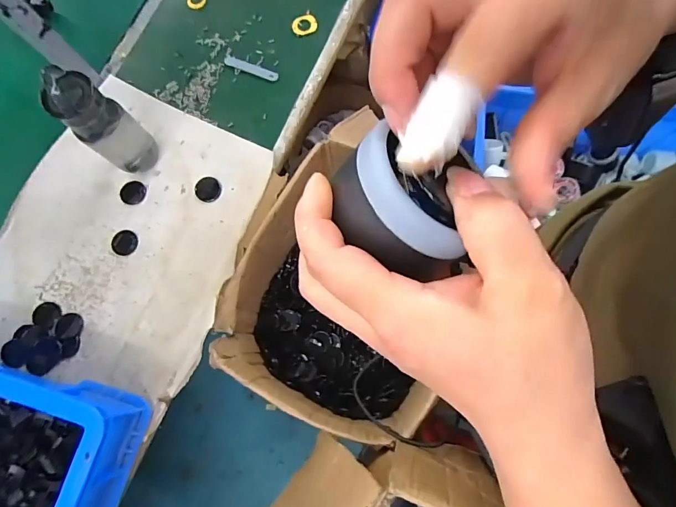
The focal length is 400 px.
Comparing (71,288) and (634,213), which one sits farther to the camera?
(71,288)

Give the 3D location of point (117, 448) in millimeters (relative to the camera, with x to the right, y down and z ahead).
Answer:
(-276, 243, 506)

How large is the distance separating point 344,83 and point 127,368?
0.940 meters

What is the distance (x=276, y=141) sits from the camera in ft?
2.001

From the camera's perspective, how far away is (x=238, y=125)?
0.628 meters

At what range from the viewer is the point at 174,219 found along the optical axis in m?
0.588

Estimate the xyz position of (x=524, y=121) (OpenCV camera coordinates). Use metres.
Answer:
(0.064, -0.045, 0.139)

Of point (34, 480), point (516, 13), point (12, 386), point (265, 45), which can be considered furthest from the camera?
point (265, 45)

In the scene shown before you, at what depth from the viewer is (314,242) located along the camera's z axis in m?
0.142

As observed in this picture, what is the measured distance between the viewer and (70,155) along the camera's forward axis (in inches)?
23.74

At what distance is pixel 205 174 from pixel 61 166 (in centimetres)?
21.6

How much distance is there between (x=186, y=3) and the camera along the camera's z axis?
695 mm

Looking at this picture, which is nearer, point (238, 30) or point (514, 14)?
point (514, 14)

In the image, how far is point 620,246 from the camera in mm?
213

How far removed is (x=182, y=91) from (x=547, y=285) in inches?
26.13

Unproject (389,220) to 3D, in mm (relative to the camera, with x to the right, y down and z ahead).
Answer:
(17, -11, 136)

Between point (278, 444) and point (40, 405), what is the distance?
0.937m

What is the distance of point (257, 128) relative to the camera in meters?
0.624

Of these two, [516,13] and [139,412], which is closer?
[516,13]

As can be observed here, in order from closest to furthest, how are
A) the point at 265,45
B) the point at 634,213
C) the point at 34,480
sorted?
the point at 634,213
the point at 34,480
the point at 265,45

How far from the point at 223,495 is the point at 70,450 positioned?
2.884ft

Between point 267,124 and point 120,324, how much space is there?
35.9 cm

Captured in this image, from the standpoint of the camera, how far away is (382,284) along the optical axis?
13.2cm
